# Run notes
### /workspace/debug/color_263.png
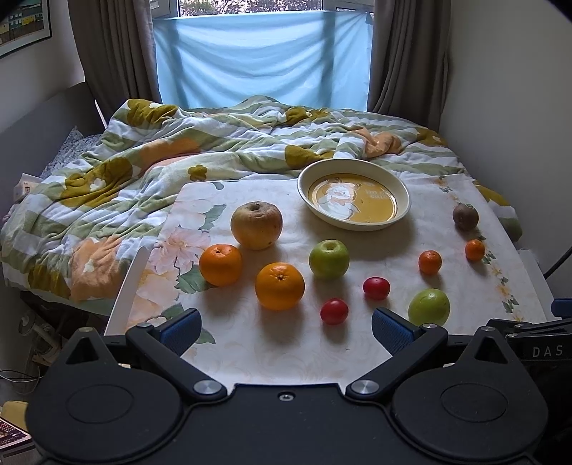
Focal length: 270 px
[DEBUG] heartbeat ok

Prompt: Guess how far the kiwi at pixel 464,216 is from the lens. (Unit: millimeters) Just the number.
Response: 394

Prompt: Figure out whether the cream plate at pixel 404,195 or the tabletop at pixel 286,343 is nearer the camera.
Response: tabletop

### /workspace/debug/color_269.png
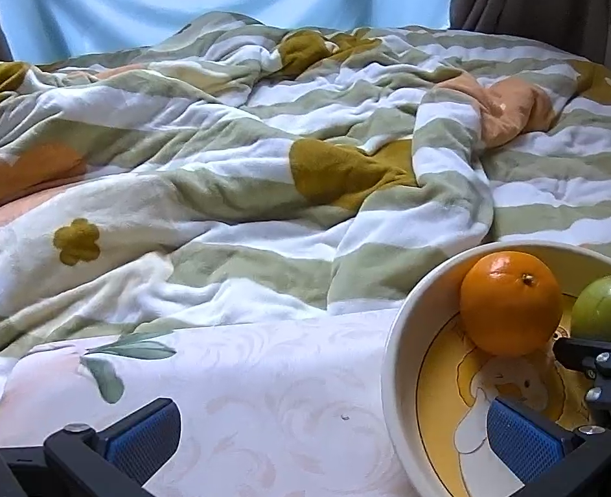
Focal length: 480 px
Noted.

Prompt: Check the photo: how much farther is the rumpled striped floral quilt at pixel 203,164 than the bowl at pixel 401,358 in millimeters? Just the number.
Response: 430

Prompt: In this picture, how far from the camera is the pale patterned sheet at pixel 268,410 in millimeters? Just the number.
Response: 244

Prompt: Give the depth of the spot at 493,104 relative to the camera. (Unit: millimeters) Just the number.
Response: 765

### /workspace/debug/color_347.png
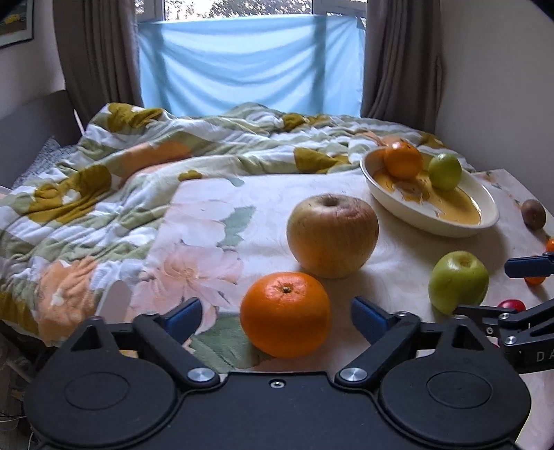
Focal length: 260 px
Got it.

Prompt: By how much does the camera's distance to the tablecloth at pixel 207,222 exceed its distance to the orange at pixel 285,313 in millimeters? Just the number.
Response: 127

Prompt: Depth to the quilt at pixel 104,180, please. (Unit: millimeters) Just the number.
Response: 686

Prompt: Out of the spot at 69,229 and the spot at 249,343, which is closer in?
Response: spot at 249,343

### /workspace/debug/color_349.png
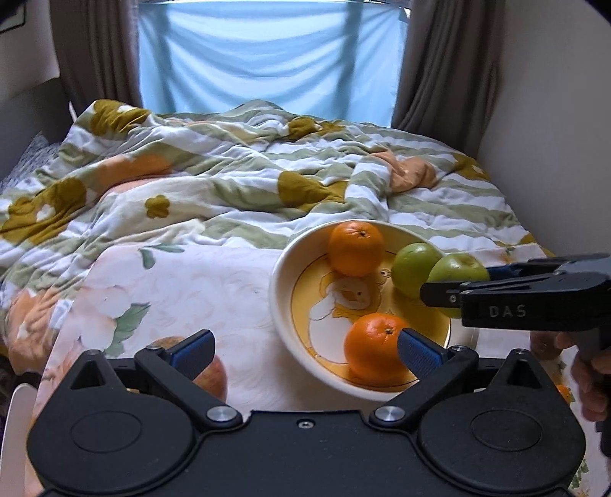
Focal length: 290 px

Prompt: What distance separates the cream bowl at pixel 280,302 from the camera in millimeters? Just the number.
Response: 241

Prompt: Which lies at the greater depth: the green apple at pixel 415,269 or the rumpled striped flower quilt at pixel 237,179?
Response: rumpled striped flower quilt

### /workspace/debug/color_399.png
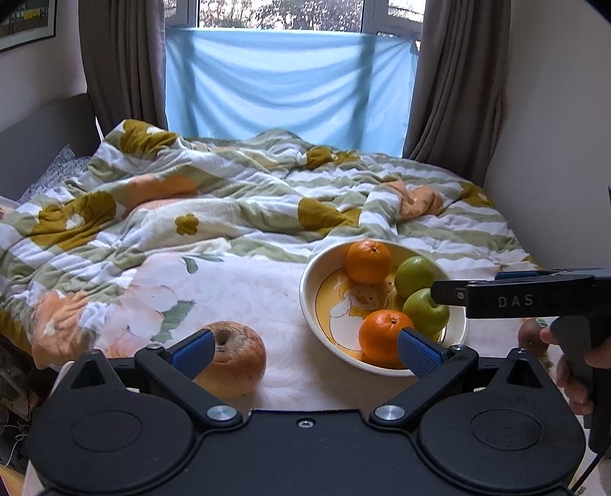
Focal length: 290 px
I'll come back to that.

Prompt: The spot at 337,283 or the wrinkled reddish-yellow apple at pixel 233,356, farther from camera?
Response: spot at 337,283

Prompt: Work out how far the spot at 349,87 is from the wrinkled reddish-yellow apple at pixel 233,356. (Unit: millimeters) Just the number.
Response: 1438

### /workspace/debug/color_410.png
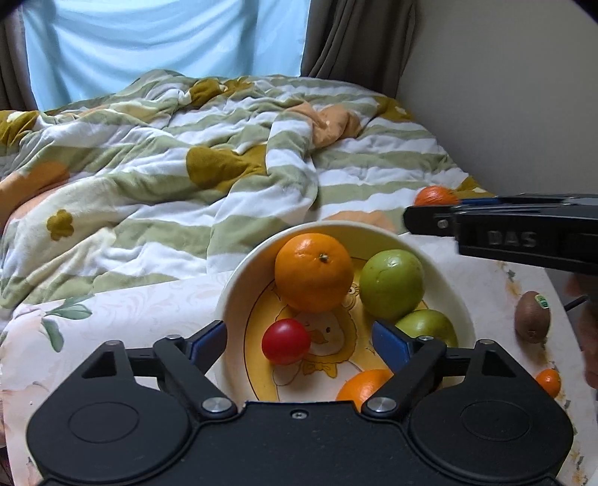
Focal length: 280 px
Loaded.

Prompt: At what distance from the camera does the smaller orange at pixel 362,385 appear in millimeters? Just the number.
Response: 150

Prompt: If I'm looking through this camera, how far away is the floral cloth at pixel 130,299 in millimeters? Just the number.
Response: 210

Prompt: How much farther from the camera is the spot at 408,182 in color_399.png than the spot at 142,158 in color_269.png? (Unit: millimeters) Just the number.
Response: 323

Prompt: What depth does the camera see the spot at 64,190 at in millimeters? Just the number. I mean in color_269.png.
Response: 630

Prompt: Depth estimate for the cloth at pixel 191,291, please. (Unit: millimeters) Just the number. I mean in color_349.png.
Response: 272

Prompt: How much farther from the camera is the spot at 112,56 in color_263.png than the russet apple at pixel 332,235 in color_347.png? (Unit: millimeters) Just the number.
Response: 781

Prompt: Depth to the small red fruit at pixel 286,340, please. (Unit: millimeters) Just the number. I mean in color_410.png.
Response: 174

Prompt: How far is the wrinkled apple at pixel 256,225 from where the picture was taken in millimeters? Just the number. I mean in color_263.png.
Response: 345

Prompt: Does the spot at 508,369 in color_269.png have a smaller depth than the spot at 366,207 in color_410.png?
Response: yes

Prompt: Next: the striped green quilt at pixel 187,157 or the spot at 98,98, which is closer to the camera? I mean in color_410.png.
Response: striped green quilt at pixel 187,157

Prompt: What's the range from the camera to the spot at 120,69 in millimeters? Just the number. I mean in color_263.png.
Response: 1016

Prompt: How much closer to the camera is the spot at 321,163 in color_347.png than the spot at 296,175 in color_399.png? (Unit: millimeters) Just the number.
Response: 305

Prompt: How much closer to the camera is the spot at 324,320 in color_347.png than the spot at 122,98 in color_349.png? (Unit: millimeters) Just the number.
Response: 840

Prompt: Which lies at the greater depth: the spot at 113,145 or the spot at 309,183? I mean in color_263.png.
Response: spot at 113,145

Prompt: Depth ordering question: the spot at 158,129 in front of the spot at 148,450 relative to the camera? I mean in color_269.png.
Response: no

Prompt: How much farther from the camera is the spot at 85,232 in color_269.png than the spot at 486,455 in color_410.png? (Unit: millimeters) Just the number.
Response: 543

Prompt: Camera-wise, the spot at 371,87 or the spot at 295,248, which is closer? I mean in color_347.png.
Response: spot at 295,248

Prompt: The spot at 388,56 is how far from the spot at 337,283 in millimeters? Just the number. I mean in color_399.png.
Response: 1359

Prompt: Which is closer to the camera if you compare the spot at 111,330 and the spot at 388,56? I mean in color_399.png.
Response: spot at 111,330

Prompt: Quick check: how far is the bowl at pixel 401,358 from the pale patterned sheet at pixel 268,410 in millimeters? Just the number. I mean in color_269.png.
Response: 75

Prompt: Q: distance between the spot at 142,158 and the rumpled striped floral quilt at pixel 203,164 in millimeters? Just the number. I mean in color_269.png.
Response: 138

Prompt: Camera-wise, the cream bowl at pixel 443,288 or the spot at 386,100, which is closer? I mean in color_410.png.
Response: cream bowl at pixel 443,288

